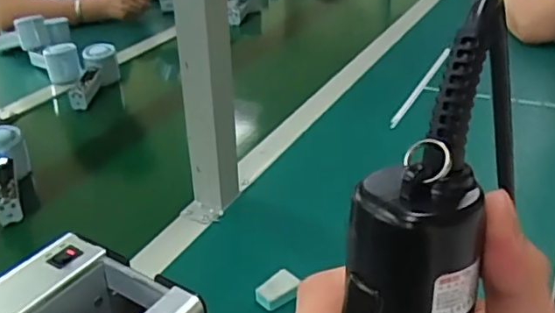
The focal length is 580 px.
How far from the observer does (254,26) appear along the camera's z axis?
1355mm

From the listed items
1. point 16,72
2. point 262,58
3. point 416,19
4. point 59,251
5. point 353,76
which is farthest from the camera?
point 262,58

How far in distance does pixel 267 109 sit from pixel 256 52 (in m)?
0.234

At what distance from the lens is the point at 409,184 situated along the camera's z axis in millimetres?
167

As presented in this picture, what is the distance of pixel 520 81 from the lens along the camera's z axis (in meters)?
1.050

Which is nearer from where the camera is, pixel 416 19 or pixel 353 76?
pixel 353 76

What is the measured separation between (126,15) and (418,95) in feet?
2.455

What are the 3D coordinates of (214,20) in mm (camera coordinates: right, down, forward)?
(-135, -291, 1245)

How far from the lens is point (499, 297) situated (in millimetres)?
181

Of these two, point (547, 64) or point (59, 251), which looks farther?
point (547, 64)

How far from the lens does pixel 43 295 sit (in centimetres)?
35.3

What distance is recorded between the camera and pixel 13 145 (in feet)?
2.383

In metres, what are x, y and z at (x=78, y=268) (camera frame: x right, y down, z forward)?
(-0.130, 0.073, 0.375)

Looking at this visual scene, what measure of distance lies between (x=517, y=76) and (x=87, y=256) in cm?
87.7

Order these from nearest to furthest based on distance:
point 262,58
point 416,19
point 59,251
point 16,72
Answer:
point 59,251
point 16,72
point 416,19
point 262,58

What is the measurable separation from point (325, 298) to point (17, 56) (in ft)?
3.659

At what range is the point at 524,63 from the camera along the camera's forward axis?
3.474 feet

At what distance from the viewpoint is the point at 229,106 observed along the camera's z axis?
4.983ft

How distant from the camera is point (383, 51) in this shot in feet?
3.651

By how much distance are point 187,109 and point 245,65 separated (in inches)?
32.66

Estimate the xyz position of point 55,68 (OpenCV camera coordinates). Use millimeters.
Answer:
(-392, -155, 1011)

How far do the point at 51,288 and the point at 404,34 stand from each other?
966 millimetres
